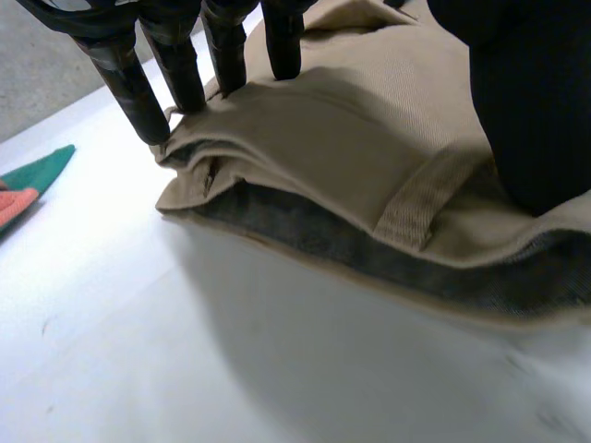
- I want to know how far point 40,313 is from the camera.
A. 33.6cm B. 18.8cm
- B
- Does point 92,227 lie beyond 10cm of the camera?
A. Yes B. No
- A
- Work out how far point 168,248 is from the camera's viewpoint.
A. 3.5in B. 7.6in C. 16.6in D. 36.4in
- B
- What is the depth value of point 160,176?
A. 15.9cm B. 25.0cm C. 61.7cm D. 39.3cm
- B
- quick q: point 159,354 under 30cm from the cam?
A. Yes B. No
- A
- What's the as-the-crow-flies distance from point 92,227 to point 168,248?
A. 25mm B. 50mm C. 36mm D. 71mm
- D
